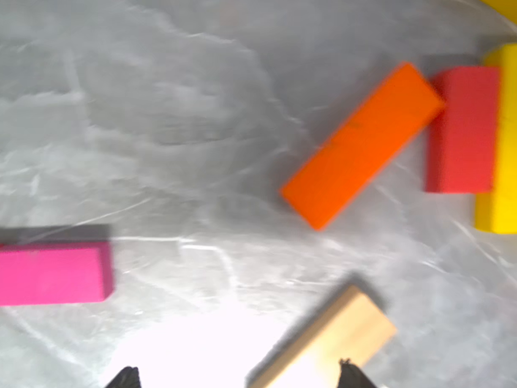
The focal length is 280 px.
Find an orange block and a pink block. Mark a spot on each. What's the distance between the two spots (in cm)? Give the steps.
Orange block: pixel (404, 104), depth ≈ 14.4 cm
Pink block: pixel (57, 273), depth ≈ 15.0 cm
Difference across the image ≈ 19.6 cm
Depth difference = 15.0 - 14.4 = 0.6 cm
Straight-line distance = sqrt(difference across the image^2 + depth difference^2) = sqrt(19.6^2 + 0.6^2) = 19.6 cm
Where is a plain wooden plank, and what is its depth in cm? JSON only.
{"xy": [350, 331], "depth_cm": 15.5}
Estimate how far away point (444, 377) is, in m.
0.17
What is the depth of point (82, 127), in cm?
15.7
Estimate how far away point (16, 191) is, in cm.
16.0
